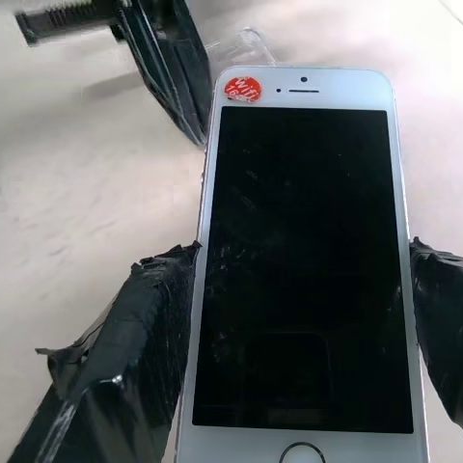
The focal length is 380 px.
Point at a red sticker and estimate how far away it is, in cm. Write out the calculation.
Position in the image: (241, 89)
Opposite edges: (224, 89), (261, 89)
Size in the image = 261 − 224 = 37 px
Actual size ≈ 1.2 cm
Depth = focal length × actual size ÷ size in the image = 380 × 1.2 ÷ 37 = 12.3 cm
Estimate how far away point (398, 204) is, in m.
0.106
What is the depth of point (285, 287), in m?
0.097
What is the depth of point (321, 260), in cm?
9.9
